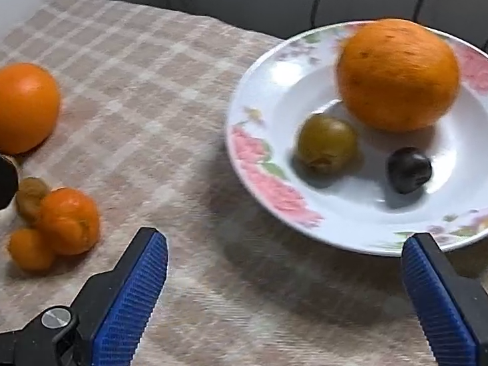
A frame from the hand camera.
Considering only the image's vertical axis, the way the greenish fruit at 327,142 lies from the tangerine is up.
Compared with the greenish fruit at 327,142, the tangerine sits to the left in the photo.
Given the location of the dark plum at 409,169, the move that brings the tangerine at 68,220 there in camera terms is 6.9 inches to the right, 1.1 inches up and 0.4 inches forward.
